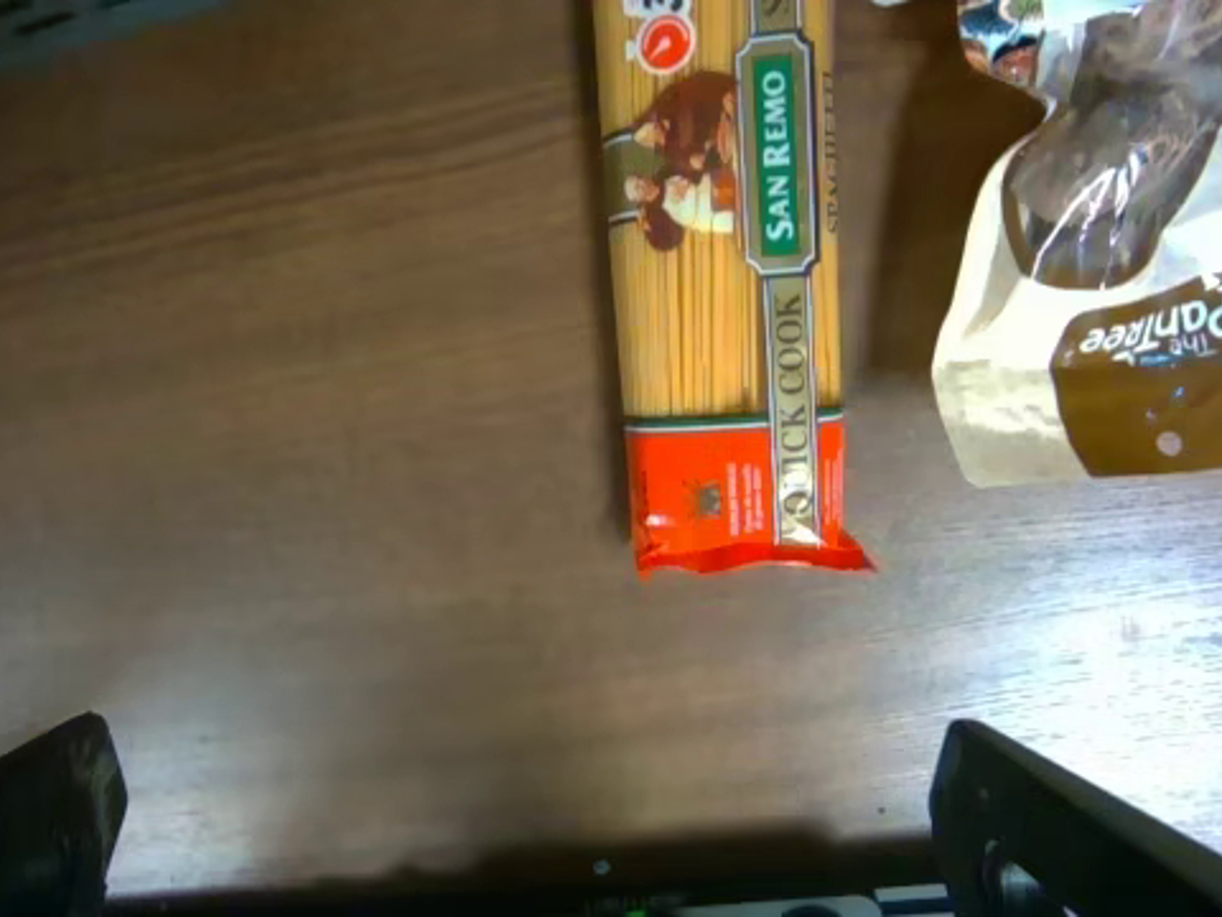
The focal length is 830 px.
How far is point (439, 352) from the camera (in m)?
0.35
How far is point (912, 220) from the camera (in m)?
0.31
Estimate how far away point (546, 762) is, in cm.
37.6
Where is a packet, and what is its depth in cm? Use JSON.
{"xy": [716, 64], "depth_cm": 28.3}
